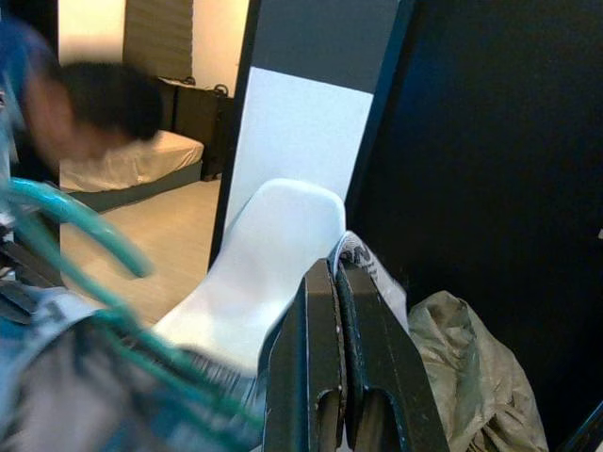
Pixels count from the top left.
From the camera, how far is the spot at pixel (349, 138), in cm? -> 97.5 centimeters
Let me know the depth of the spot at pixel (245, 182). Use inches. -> 42.2 inches
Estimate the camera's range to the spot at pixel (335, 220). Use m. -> 0.978 meters
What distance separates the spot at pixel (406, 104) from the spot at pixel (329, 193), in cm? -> 29.9 centimeters
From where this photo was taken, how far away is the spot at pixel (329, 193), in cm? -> 100.3 centimeters
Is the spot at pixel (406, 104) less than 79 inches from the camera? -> yes
